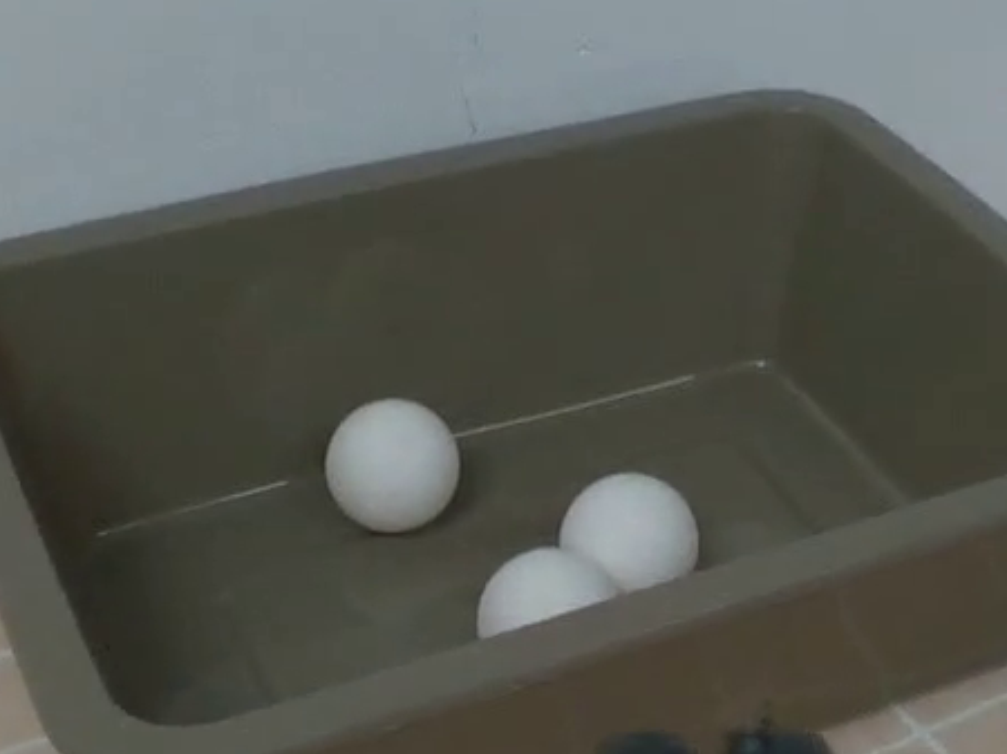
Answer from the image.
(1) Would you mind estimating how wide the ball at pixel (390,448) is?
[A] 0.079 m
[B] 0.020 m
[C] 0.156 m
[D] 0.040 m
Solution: D
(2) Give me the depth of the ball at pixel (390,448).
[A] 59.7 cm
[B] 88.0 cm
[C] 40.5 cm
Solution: A
